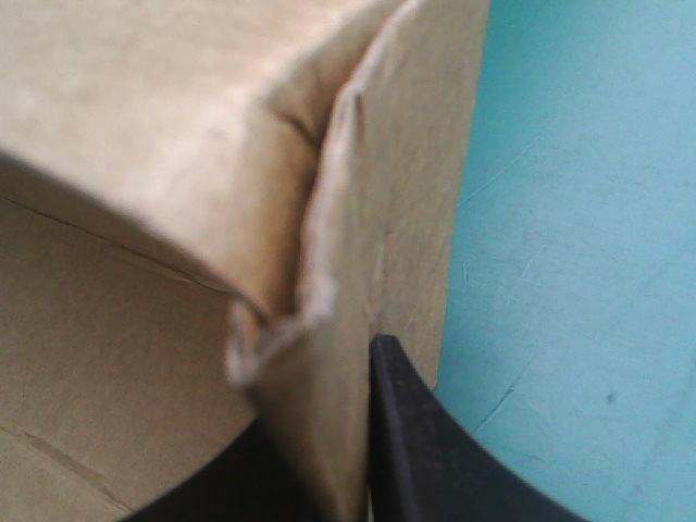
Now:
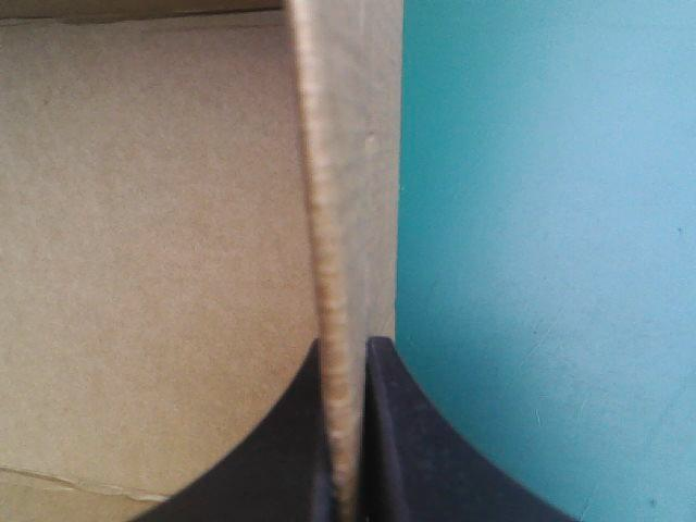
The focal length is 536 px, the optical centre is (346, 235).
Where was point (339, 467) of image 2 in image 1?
moved
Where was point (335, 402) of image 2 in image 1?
moved
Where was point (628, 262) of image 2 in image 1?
[658, 55]
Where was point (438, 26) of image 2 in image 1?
out of view
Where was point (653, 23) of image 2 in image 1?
out of view
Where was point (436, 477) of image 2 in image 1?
on the gripper
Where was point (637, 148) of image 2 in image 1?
out of view
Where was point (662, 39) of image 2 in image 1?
out of view
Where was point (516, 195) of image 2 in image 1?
out of view
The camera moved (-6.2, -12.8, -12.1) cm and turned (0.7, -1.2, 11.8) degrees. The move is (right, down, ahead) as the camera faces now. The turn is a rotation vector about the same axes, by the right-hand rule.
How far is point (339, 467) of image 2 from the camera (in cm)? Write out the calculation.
Same point in image 1: it moved, so can't triangulate
Depth by eye ≈ 9.1 cm
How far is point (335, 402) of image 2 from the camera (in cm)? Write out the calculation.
Same point in image 1: it moved, so can't triangulate
Depth by eye ≈ 9.1 cm
